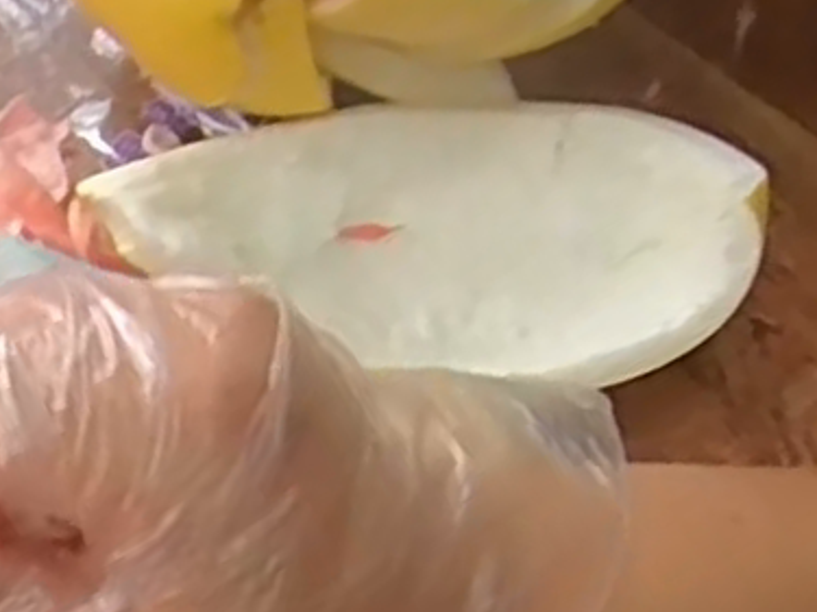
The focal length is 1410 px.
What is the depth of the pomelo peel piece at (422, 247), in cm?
35.8
